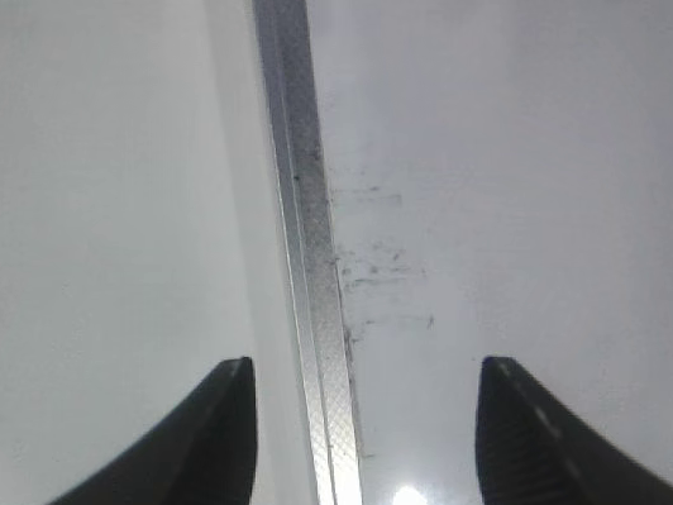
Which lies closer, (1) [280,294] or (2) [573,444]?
(2) [573,444]

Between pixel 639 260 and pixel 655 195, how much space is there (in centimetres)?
2.5

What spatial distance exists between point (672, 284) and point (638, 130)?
0.205 ft

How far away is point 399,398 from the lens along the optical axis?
0.790 ft

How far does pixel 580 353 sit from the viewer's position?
0.24 m

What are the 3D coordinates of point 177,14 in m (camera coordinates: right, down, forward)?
(-0.053, -0.079, 0.208)

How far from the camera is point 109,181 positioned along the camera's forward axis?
0.712 feet

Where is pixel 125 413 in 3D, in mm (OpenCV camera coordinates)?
(-78, 59, 235)

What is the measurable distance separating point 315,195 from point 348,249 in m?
0.02

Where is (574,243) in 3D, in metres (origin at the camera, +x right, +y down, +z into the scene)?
(0.091, -0.003, 0.235)

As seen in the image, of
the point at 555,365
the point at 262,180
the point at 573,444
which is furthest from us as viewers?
the point at 555,365

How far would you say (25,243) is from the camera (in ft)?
0.72

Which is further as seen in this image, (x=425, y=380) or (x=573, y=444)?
(x=425, y=380)

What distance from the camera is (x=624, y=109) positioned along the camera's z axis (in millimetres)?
226

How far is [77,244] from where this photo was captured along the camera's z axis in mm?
220

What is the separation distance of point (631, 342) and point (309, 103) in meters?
0.16

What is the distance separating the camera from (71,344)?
0.23m

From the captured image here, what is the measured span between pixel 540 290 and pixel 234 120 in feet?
0.43

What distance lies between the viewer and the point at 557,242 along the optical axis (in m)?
0.23

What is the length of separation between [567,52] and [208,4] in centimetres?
12.6

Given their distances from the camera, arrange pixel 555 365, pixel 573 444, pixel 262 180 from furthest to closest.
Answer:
pixel 555 365, pixel 262 180, pixel 573 444

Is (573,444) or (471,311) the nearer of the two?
(573,444)

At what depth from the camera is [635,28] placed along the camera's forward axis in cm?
22.0
